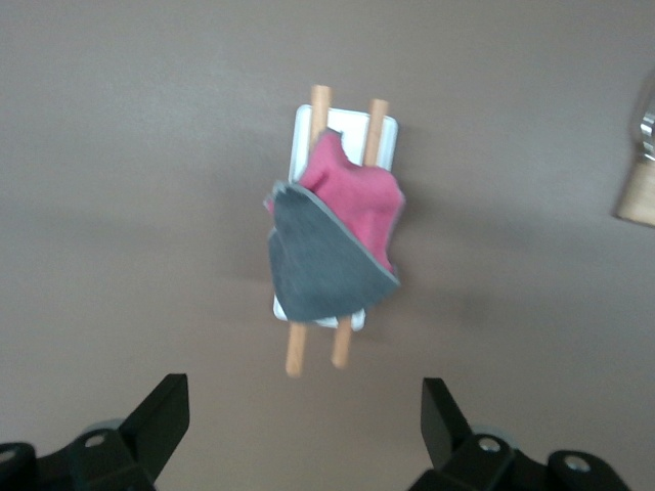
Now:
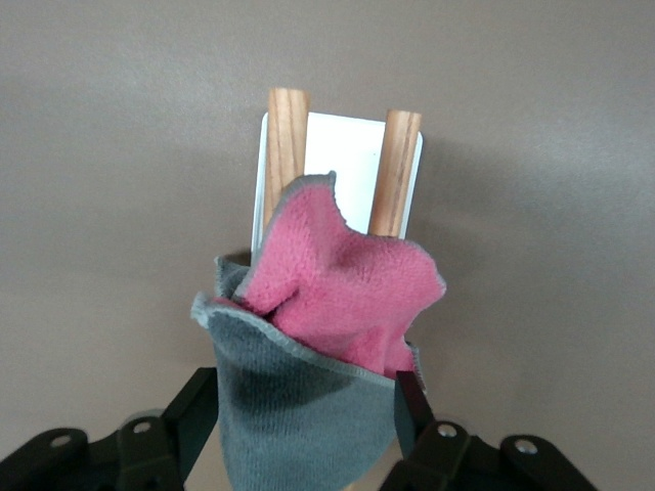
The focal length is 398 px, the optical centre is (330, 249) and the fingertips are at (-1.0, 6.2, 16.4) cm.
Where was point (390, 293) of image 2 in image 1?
[372, 187]
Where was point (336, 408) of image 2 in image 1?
[342, 253]
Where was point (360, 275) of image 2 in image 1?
[357, 174]
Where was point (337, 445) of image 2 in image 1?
[341, 278]
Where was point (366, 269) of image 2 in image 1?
[360, 173]
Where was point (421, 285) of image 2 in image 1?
[388, 190]
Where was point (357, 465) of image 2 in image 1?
[354, 303]
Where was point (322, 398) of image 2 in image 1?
[336, 243]
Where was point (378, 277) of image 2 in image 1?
[365, 178]
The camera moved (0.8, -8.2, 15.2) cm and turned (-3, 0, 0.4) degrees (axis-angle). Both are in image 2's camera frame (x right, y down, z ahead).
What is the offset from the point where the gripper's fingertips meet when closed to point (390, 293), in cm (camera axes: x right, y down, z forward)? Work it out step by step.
Match in image 1: (372, 187)
Lens distortion: small
Corrected for the turn = (372, 187) rotated by (3, 0, -0.4) degrees = (372, 165)
Shift in y = 165 - 293 = -128 px
Pixels from centre = 165 - 249 = -84 px
Depth = (focal length * move down - pixels from centre * move ahead) / shift = (398 * (-8.2) - (-84) * 15.2) / (-128) = (-3263.6 - (-1276.8)) / (-128) = -1986.8 / (-128) = 15.5 cm
Right of the camera = (x - centre x) * depth / focal length = (390 - 330) * 15.5 / 398 = 2.3 cm
Down from the camera = (y - centre y) * depth / focal length = (293 - 249) * 15.5 / 398 = 1.7 cm
From the fingertips = (right, down, depth) - fingertips = (2.3, 1.7, 15.5) - (-1.0, 6.2, 16.4) = (3.3, -4.5, -0.9) cm
Between the fingers? no
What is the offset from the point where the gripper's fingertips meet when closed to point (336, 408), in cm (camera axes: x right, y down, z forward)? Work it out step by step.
Match in image 1: (342, 253)
Lens distortion: small
Corrected for the turn = (342, 253) rotated by (3, 0, -0.4) degrees = (342, 232)
Shift in y = 232 - 408 = -176 px
Pixels from centre = 232 - 249 = -17 px
Depth = (focal length * move down - pixels from centre * move ahead) / shift = (398 * (-8.2) - (-17) * 15.2) / (-176) = (-3263.6 - (-258.4)) / (-176) = -3005.2 / (-176) = 17.1 cm
Right of the camera = (x - centre x) * depth / focal length = (336 - 330) * 17.1 / 398 = 0.3 cm
Down from the camera = (y - centre y) * depth / focal length = (408 - 249) * 17.1 / 398 = 6.8 cm
From the fingertips = (right, down, depth) - fingertips = (0.3, 6.8, 17.1) - (-1.0, 6.2, 16.4) = (1.3, 0.6, 0.7) cm
Between the fingers? maybe
